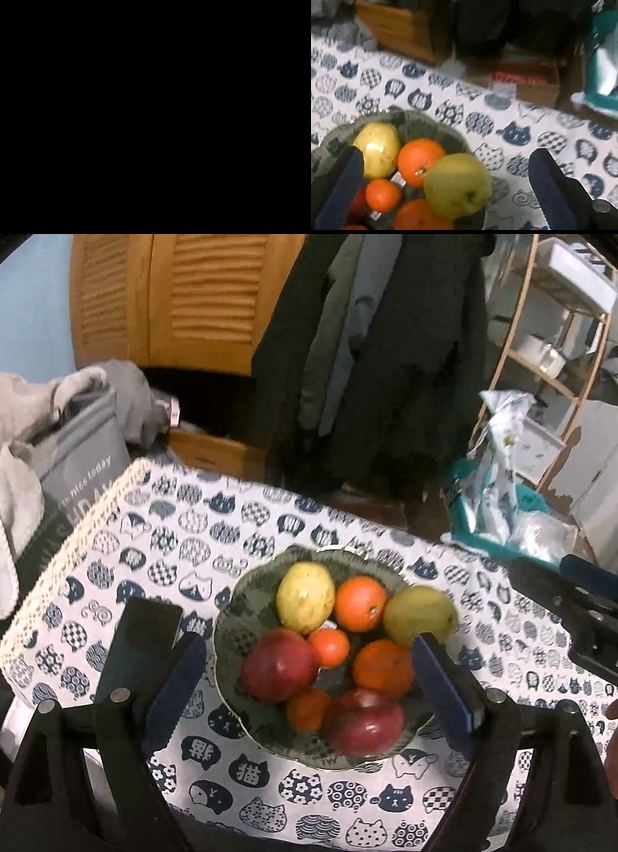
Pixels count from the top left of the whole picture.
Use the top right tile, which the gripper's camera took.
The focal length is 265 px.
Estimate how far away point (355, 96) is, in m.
0.432
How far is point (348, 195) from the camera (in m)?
0.093
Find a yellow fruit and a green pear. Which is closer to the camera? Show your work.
Yellow fruit: pixel (377, 149), depth ≈ 31.0 cm
Green pear: pixel (458, 184), depth ≈ 23.2 cm
Depths: 23.2 < 31.0
Answer: green pear
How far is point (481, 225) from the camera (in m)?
0.243
